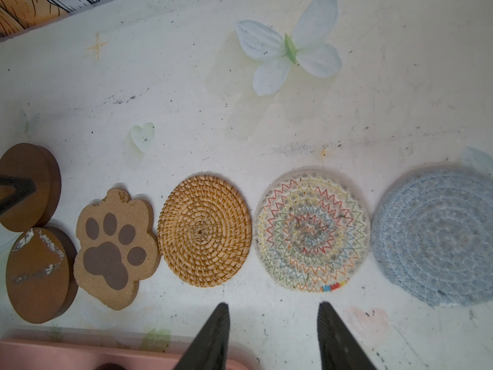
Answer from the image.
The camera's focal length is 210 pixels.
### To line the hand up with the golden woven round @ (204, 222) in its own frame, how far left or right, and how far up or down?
Shift 6.9cm to the left and 3.3cm down.

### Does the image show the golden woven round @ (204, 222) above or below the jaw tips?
In the image, the golden woven round @ (204, 222) is above the jaw tips.

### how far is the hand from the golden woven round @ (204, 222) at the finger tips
About 14.1cm from the golden woven round @ (204, 222).

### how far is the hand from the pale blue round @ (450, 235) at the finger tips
About 16.1cm from the pale blue round @ (450, 235).

